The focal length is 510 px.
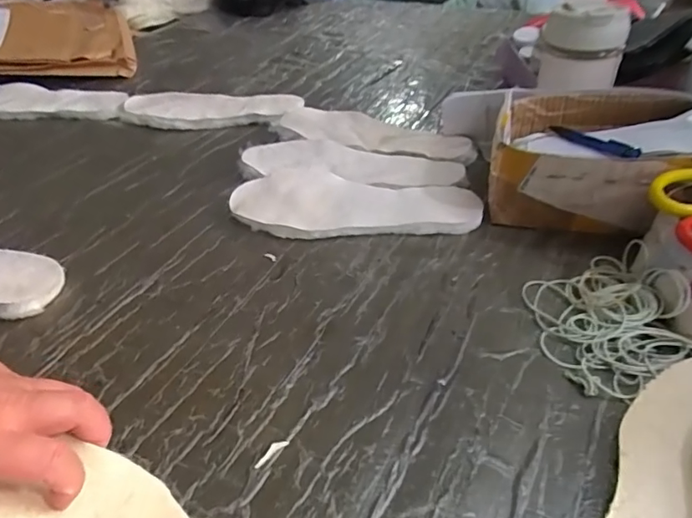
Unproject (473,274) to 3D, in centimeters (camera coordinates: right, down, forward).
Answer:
(11.7, 1.4, 46.9)

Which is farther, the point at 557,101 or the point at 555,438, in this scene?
the point at 557,101

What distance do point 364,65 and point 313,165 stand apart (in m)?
0.366

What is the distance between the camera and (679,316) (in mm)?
382

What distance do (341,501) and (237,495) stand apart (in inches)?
2.56

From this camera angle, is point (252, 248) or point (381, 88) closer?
point (252, 248)

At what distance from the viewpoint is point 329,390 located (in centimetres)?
37.8

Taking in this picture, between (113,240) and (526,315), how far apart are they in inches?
16.39

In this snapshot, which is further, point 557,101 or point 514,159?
point 557,101

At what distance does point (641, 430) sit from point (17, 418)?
1.185 ft

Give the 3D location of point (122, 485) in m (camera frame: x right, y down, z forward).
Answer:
(-0.131, 0.133, 0.300)

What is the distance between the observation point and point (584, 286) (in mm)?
439

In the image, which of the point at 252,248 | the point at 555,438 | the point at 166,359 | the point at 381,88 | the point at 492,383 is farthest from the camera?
the point at 381,88

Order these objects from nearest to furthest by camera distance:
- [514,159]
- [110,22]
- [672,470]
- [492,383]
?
[672,470]
[492,383]
[514,159]
[110,22]

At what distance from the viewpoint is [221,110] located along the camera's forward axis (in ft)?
2.403

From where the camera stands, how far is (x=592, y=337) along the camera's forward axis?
0.389 m

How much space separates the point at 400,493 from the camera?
1.029 ft

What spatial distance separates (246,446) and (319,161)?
1.160 feet

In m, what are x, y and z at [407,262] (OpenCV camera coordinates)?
(0.058, 0.004, 0.487)

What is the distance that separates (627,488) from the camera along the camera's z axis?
0.290 m

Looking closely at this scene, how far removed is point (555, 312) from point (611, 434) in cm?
11.5

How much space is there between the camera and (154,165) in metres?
0.655

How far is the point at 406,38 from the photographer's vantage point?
97.4cm
